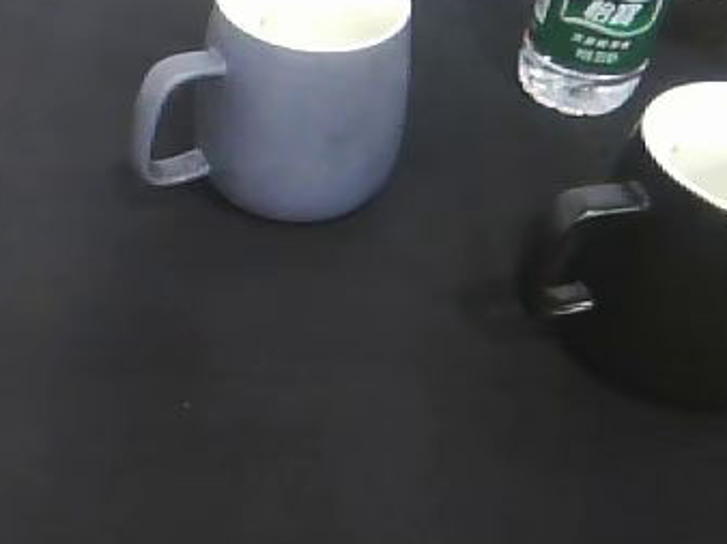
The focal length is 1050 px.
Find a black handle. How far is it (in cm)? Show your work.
Pixel: (583, 209)
Edges: (538, 315), (613, 184)
Size in pixels = √((613 - 538)² + (315 - 184)²) = 151 px
Actual size ≈ 5.5 cm
Distance = focal length × actual size / size in pixels = 1050 × 5.5 / 151 = 38.2 cm
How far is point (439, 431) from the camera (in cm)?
37.5
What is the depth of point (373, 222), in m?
0.45
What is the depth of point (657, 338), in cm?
37.6
